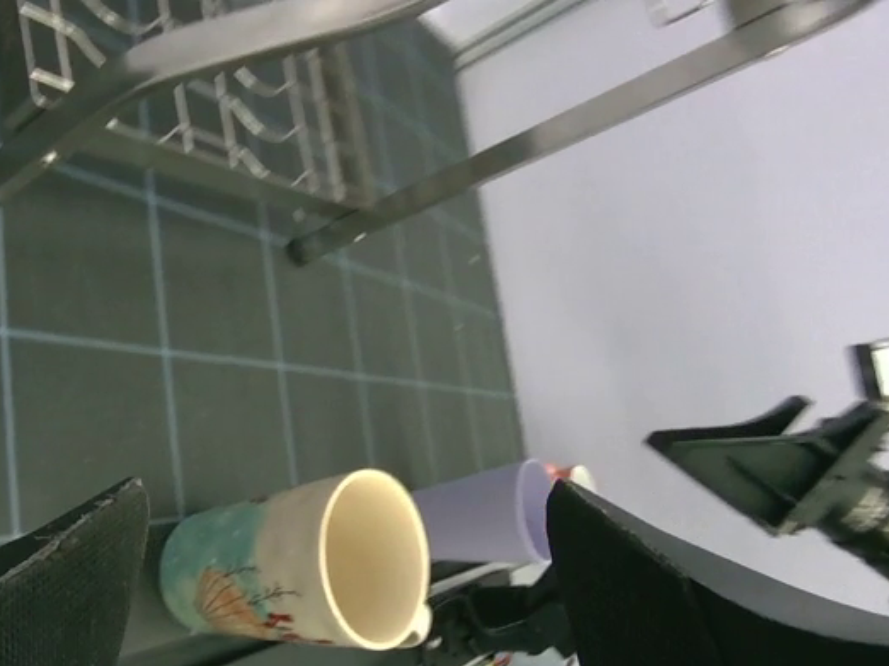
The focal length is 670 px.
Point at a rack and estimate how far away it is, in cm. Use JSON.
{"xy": [84, 92], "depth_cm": 28.5}
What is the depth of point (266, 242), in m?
0.537
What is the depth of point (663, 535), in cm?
10.8
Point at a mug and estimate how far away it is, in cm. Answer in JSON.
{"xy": [319, 562], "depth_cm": 31.1}
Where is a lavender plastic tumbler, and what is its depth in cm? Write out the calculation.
Position in the image: (482, 518)
Endpoints: (477, 473), (501, 561)
Apparent size = √((501 - 477)² + (561 - 473)²) = 91 px
Actual size ≈ 7.3 cm
Depth = focal length · actual size / apparent size = 670 · 7.3 / 91 = 53.7 cm
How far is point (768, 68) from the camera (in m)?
0.772
